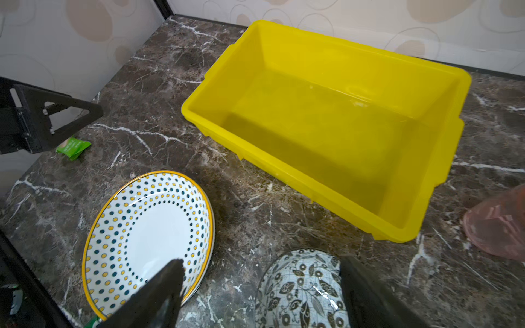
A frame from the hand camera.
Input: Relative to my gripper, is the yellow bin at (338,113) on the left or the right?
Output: right
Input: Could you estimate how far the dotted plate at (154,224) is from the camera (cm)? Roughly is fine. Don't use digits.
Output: thirty-two centimetres
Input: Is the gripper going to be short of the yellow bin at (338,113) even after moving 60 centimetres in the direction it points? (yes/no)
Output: no
